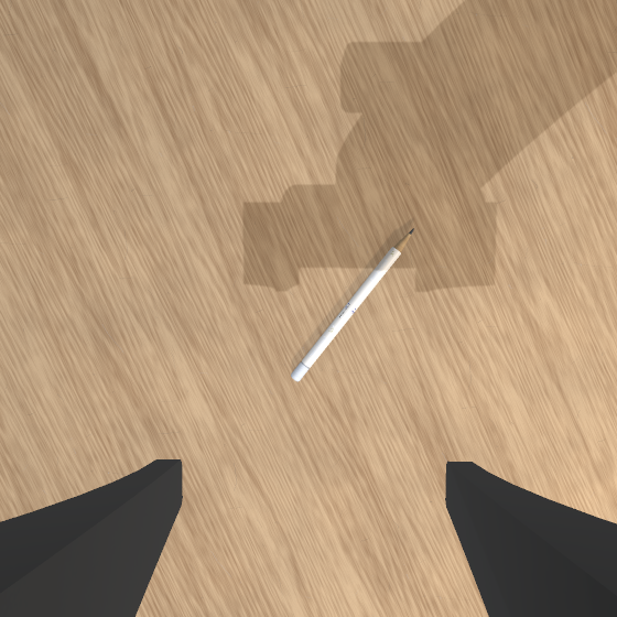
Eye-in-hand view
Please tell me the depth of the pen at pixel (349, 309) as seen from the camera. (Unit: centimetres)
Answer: 38.1 centimetres
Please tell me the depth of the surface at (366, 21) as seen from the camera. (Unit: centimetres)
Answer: 37.3 centimetres
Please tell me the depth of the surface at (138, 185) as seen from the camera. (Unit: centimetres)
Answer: 38.6 centimetres
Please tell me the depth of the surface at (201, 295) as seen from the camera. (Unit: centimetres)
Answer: 39.1 centimetres
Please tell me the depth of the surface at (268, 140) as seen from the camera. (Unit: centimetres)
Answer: 38.1 centimetres
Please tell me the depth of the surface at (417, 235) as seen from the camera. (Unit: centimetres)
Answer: 38.3 centimetres
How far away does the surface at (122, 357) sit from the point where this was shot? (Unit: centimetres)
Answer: 39.6 centimetres
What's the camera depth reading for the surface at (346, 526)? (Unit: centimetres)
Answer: 40.2 centimetres
